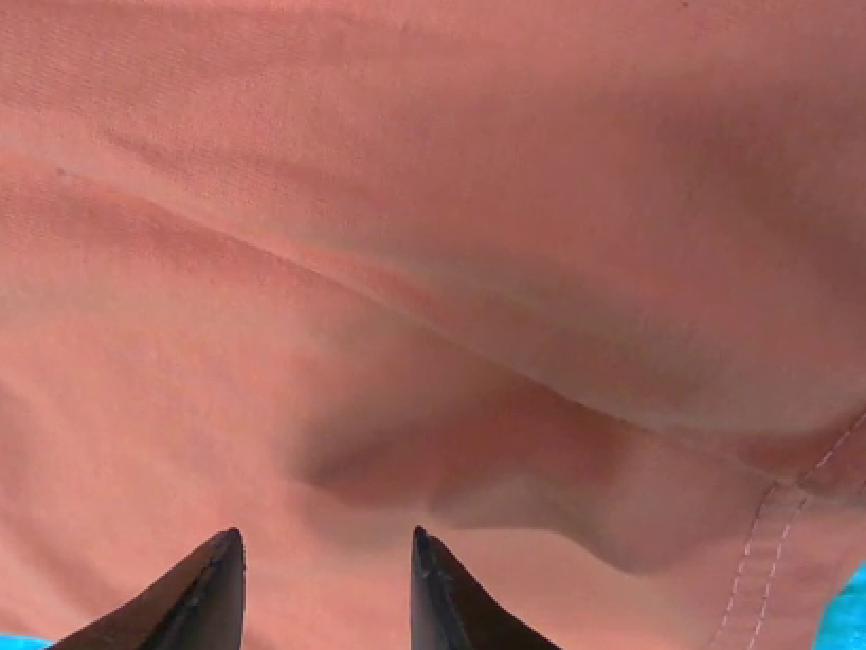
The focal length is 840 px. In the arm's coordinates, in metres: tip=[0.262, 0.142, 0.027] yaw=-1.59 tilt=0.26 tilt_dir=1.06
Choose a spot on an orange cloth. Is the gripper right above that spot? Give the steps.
Orange cloth: pixel (593, 263)
Going straight down, the gripper lands at: (343, 495)
Gap right in the image ≈ 0.036 m
Gap up in the image ≈ 0.058 m
Image right, in the arm's axes = (cos(yaw), sin(yaw)) = (cos(-1.59), sin(-1.59)) = (-0.019, -1.000)
Image up, in the arm's axes = (-sin(yaw), cos(yaw)) = (1.000, -0.019)
Move = gap right × image right + gap up × image up = 0.036 × (-0.019, -1.000) + 0.058 × (1.000, -0.019) = (0.057, -0.037) m
Target = tip + move = (0.262, 0.142) + (0.057, -0.037) = (0.319, 0.105) m
Distance to move = √(0.057² + (-0.037)²) = 0.068 m
Lined up (within 0.02 m)? 0.068 ≥ 0.02, so no
